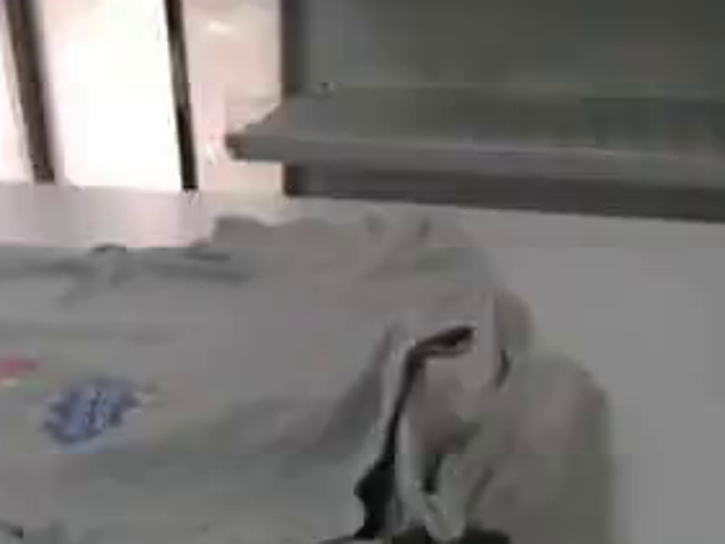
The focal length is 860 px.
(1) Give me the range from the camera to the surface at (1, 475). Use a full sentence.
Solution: From the lens, the surface at (1, 475) is about 1.0 ft away.
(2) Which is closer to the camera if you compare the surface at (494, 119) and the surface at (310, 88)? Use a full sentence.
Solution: Between the surface at (494, 119) and the surface at (310, 88), the one more in the foreground is the surface at (494, 119).
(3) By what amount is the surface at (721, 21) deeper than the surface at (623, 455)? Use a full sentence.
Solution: The additional distance from the camera to the surface at (721, 21), beyond the surface at (623, 455), is 3.5 ft.
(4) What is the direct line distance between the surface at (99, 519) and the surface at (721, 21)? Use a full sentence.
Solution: In the real scene, the surface at (99, 519) and the surface at (721, 21) are separated by 4.6 ft, point to point.
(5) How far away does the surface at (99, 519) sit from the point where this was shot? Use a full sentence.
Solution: From the viewpoint of this photo, the surface at (99, 519) is 0.9 ft away.
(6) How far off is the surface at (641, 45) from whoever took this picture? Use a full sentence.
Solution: The surface at (641, 45) lies at roughly 4.8 ft from the camera.
